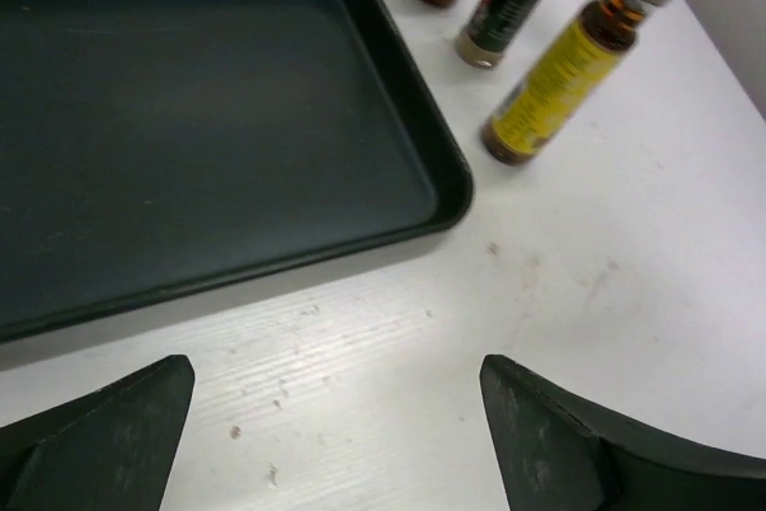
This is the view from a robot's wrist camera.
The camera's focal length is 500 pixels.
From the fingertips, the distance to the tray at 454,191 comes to 20.7 cm.
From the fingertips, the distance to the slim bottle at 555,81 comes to 25.1 cm.
